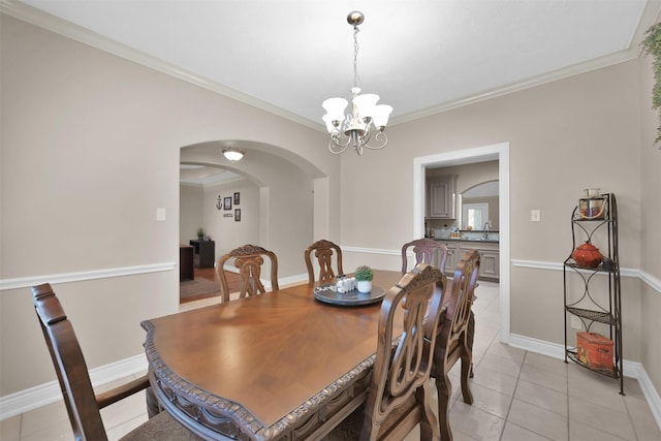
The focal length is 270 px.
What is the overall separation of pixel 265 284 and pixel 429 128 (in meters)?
4.16

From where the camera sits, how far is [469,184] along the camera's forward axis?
19.5ft

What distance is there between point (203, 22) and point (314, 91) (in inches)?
48.9

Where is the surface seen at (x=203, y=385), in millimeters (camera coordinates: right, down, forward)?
(-388, 507, 820)

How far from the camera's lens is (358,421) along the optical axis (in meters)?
1.09

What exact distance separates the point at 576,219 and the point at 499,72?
153cm

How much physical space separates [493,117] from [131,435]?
3711 millimetres

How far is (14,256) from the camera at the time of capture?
181 centimetres

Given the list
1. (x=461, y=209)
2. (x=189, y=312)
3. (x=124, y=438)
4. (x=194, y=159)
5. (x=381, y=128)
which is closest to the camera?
(x=124, y=438)

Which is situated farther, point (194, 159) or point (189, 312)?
point (194, 159)

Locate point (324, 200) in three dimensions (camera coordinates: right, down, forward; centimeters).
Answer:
(-9, -31, 419)

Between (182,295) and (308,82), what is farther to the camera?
(182,295)

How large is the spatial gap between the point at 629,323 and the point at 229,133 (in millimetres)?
4056

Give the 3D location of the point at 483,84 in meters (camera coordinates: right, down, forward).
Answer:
(1.59, -1.42, 2.77)

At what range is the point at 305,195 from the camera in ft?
20.1

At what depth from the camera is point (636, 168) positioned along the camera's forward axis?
2207 mm

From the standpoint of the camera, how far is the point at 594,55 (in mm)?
2297

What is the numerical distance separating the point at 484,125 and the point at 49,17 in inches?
153

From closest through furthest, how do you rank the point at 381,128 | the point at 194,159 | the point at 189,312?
the point at 189,312
the point at 381,128
the point at 194,159

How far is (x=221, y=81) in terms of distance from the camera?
2.74 meters

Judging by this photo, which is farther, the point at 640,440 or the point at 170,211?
the point at 170,211

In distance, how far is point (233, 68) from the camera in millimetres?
2523

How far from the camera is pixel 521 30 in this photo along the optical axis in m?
2.00
